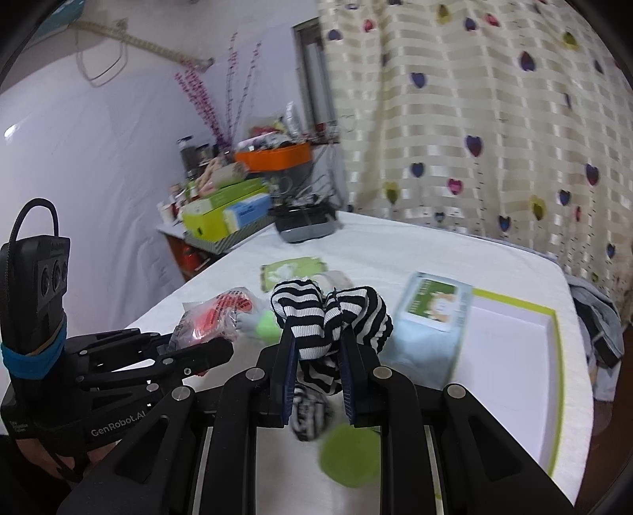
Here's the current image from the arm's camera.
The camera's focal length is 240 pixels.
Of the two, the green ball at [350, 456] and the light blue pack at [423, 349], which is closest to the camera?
the green ball
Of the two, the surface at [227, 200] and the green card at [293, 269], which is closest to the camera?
the green card at [293, 269]
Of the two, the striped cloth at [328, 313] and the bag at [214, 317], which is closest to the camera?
the striped cloth
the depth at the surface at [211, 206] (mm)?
around 635 millimetres
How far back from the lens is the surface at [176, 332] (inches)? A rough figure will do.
around 6 inches
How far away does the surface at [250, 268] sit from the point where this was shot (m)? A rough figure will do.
around 0.51 metres
